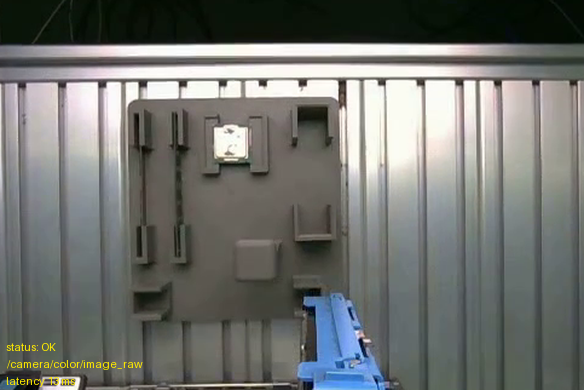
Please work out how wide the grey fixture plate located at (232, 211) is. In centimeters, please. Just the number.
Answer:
20.4
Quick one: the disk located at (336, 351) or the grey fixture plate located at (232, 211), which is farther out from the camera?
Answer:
grey fixture plate
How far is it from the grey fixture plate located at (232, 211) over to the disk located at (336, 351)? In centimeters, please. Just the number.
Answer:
31.2
